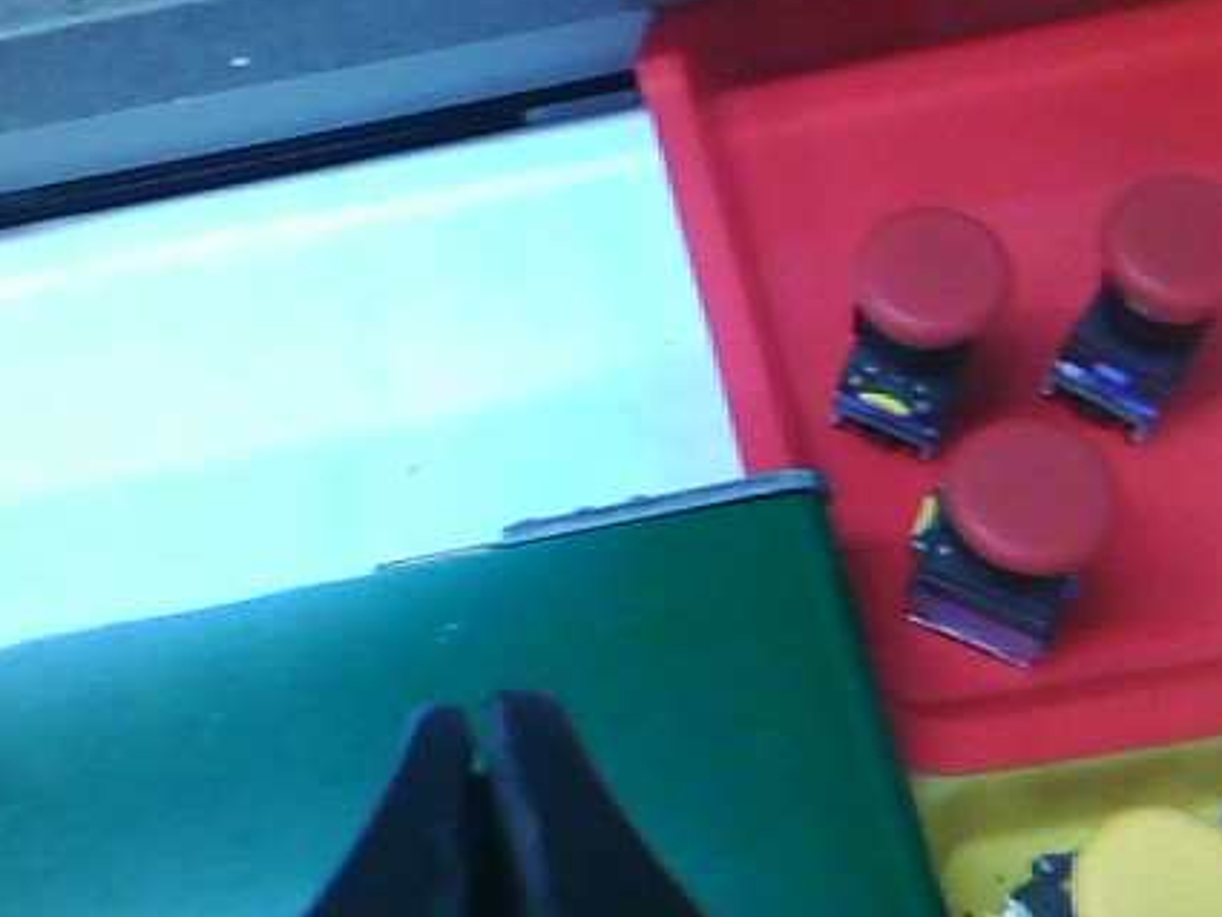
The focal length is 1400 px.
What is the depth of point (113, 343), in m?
0.464
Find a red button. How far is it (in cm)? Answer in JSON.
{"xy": [930, 265], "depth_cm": 34.7}
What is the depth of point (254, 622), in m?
0.339
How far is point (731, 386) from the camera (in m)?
0.397
